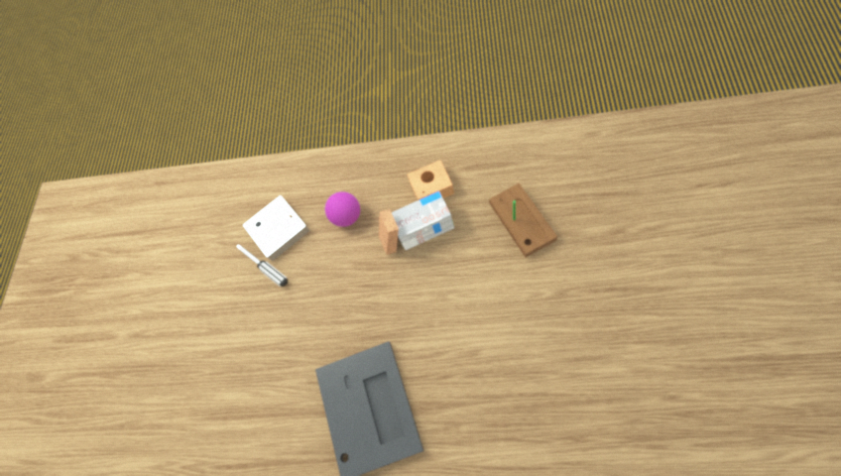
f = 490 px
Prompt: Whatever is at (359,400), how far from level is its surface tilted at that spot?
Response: approx. 0°

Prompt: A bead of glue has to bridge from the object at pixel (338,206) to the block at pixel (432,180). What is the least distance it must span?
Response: approx. 4.2 in

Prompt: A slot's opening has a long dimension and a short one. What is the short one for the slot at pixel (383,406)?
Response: approx. 1.6 in

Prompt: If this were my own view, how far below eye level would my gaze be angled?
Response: approx. 65°

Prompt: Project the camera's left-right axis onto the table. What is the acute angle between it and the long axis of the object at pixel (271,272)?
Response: approx. 38°

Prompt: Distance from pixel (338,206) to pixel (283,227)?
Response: approx. 5.3 in

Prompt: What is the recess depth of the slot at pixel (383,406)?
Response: approx. 0.4 in

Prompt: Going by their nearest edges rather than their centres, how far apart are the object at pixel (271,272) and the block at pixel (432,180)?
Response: approx. 11.3 in

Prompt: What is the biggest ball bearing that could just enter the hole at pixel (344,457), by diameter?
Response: approx. 0.6 in

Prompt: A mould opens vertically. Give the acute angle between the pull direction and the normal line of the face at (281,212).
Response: approx. 0°

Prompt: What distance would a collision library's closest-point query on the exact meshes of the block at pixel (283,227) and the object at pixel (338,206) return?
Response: approx. 1.9 in

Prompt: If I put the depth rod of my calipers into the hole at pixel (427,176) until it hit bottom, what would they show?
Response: approx. 1.2 in

